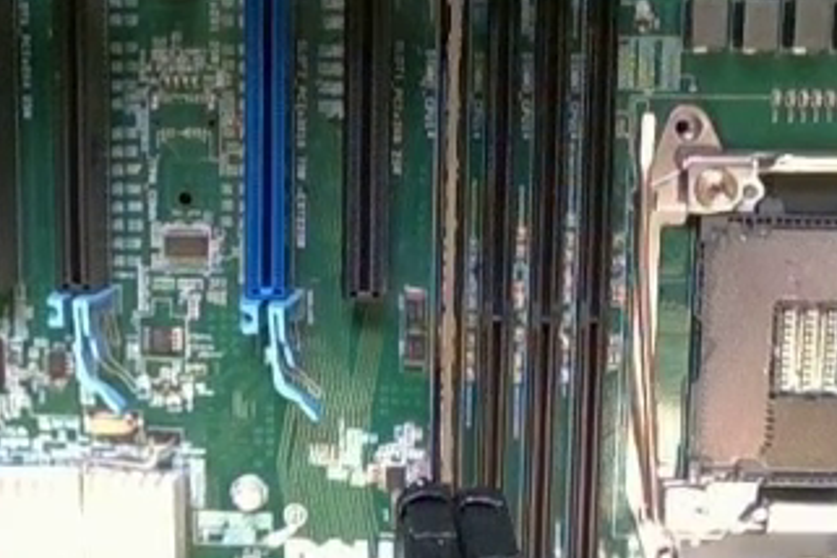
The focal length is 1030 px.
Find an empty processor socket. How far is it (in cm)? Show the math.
Location: (820, 332)
Endpoints: (806, 482), (819, 217)
Size in the image = sqrt((819 - 806)^2 + (482 - 217)^2) = 265 px
Actual size ≈ 5.7 cm
Depth = focal length * actual size / size in the image = 1030 * 5.7 / 265 = 22.2 cm
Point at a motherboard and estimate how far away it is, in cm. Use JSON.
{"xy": [186, 374], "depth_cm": 22.7}
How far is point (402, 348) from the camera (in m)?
0.223
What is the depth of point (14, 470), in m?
0.225
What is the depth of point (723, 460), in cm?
22.0
